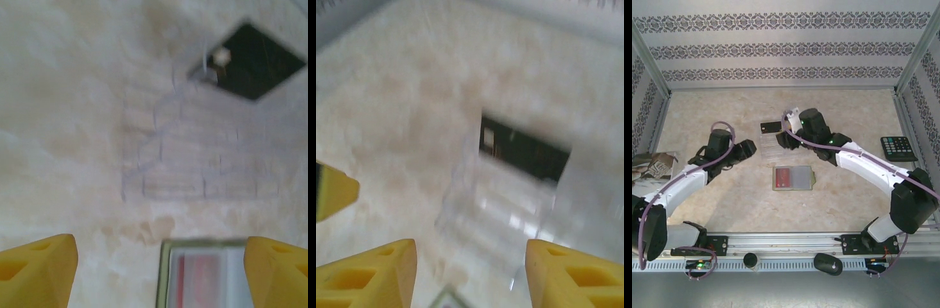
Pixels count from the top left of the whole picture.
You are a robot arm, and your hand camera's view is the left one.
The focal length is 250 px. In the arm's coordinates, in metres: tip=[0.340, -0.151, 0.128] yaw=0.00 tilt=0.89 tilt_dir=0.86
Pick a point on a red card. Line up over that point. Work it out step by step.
Red card: pixel (205, 282)
Where the gripper would land: (60, 224)
Offset right in the picture ≈ 0.144 m
Offset up in the picture ≈ -0.065 m
Picture right, in the arm's axes = (cos(yaw), sin(yaw)) = (cos(0.00), sin(0.00)) = (1.000, 0.000)
Picture up, in the arm's axes = (-sin(yaw), cos(yaw)) = (0.000, 1.000)
Move = offset right · picture right + offset up · picture up = 0.144 · (1.000, 0.000) + (-0.065) · (0.000, 1.000) = (0.144, -0.065) m
Target = tip + move = (0.340, -0.151) + (0.144, -0.065) = (0.484, -0.216) m
Length of the move = √(0.144² + (-0.065)²) = 0.158 m
Lined up to begin with (within 0.02 m)? 0.158 ≥ 0.02, so no
